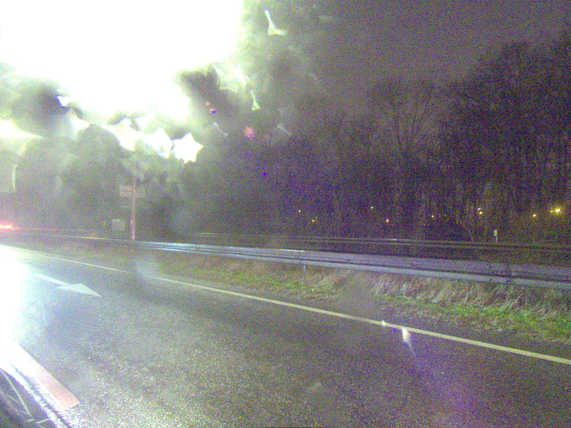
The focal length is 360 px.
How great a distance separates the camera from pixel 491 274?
17.2ft

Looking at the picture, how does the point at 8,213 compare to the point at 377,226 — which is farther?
the point at 8,213

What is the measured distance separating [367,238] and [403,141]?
77.9ft

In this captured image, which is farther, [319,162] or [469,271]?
[319,162]

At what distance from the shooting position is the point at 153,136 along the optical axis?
4926 cm

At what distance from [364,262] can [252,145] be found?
41.6m

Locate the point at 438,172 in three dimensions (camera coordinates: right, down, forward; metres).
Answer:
(17.08, -4.57, 39.28)

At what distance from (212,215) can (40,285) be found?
30.3m

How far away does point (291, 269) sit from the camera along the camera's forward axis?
8.85 m

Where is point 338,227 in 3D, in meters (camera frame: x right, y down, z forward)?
(3.86, 0.93, 25.74)

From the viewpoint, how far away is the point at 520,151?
88.7ft

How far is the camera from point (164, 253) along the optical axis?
1301 centimetres

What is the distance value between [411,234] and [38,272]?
18.1 meters

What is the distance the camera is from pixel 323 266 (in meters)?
7.34

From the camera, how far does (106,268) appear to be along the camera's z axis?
1113 cm

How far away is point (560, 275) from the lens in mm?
4680

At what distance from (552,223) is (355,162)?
12564mm

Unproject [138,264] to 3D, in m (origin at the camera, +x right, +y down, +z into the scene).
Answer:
(-4.79, 1.61, 11.82)

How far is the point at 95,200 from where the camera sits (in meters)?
52.7

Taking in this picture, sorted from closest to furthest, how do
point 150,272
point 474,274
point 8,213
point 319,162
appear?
point 474,274, point 150,272, point 319,162, point 8,213

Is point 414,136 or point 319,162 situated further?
point 414,136

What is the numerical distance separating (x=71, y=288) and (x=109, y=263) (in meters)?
4.61

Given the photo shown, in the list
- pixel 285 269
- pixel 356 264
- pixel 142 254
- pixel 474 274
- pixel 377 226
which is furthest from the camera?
pixel 377 226
